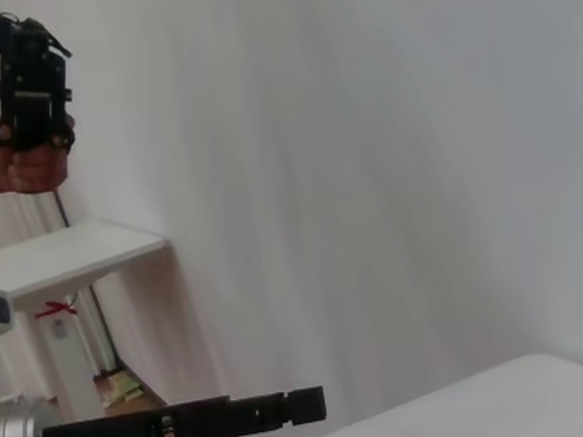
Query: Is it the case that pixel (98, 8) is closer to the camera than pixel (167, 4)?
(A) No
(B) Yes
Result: (A)
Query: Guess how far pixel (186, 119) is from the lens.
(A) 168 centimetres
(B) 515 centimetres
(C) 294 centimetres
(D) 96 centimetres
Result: (A)
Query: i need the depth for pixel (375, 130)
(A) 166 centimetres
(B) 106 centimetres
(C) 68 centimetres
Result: (B)
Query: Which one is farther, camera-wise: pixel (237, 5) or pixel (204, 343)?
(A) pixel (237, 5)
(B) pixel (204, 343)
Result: (B)
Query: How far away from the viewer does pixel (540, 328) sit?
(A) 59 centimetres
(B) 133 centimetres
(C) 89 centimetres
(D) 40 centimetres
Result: (C)
